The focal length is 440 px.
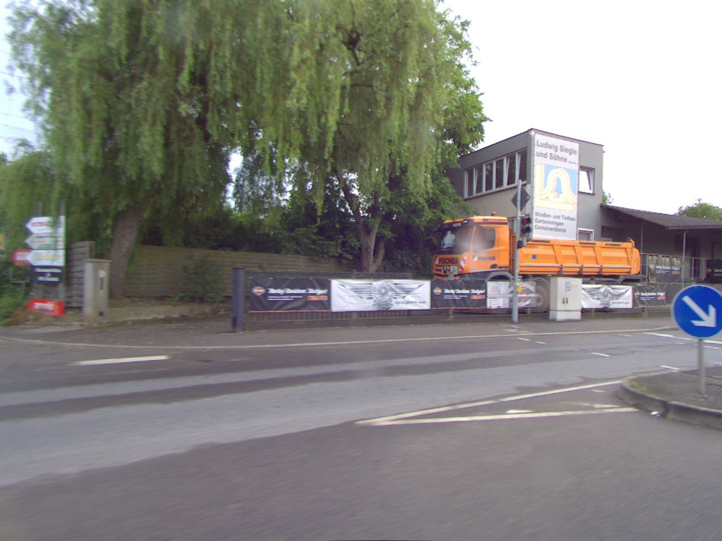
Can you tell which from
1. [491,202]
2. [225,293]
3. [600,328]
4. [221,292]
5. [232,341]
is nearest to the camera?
[232,341]

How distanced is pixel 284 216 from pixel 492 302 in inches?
597

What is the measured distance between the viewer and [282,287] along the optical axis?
11.0 meters

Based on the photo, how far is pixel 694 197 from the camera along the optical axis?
2639 inches

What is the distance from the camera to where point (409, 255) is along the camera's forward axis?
25293mm

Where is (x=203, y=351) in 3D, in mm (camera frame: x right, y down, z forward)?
(-2832, 1411, 8194)

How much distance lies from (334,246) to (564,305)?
1115cm

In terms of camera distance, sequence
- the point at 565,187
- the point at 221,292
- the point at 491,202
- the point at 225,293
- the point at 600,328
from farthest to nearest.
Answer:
the point at 491,202 → the point at 565,187 → the point at 225,293 → the point at 221,292 → the point at 600,328

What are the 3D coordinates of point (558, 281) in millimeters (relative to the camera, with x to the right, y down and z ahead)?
(6500, 356, 14304)

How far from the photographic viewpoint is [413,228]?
84.4 feet

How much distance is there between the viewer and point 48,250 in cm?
1349

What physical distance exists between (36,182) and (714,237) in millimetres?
35575

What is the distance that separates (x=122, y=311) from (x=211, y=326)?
4075 millimetres

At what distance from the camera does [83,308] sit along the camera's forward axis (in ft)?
42.2

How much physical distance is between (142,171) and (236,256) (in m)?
5.67

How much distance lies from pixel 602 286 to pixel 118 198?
53.0ft

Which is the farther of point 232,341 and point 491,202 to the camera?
point 491,202

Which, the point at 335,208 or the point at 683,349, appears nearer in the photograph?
the point at 683,349

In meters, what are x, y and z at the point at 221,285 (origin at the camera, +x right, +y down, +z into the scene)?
(-5.09, 0.52, 16.58)

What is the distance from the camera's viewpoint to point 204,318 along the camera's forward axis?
1368 cm

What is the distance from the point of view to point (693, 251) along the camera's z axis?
27021 millimetres

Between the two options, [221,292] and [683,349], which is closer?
[683,349]

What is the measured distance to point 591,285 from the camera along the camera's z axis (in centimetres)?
1543
